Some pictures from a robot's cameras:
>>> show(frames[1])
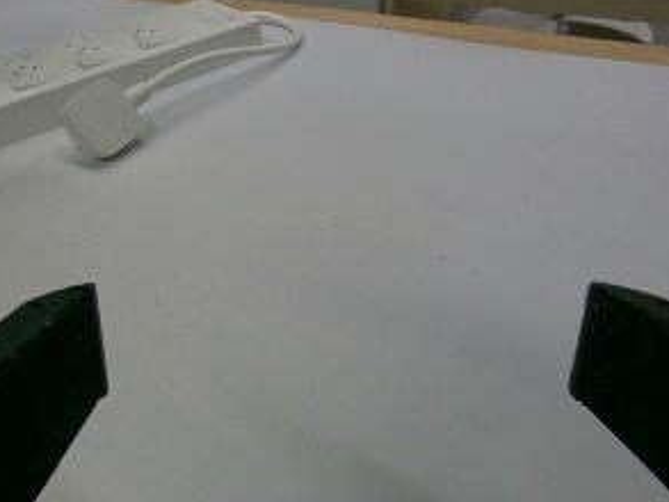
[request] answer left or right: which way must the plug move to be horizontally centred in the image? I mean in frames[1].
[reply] right
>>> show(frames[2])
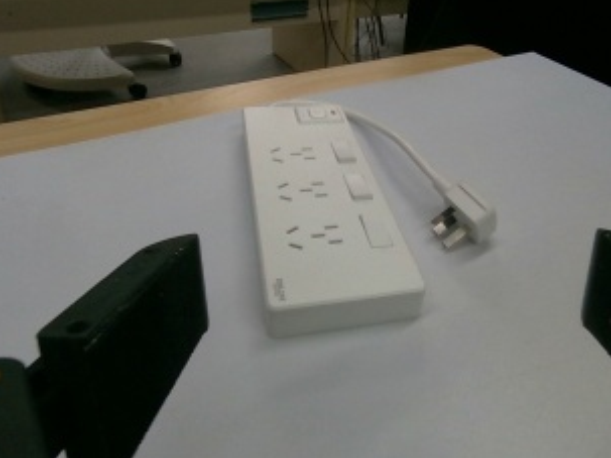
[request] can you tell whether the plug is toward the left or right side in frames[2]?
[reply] right
